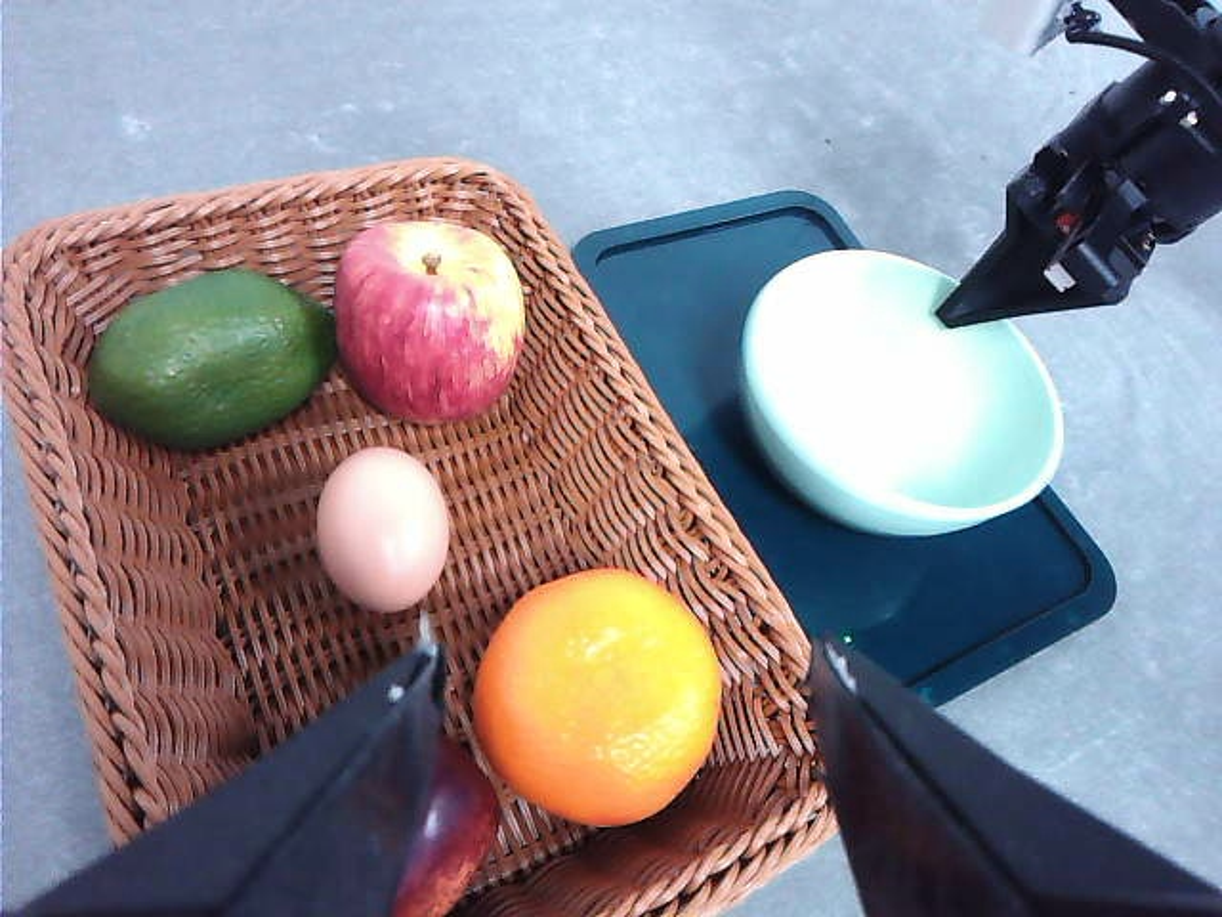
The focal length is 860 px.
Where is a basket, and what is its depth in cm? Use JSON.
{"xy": [210, 631], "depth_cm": 29.1}
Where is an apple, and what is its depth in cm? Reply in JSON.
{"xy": [430, 310], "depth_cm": 30.3}
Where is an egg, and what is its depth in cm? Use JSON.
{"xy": [384, 520], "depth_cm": 28.9}
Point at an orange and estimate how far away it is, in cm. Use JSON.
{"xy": [600, 679], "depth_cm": 25.4}
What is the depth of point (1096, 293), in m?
0.347
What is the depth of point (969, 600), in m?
0.379
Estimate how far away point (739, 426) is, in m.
0.405
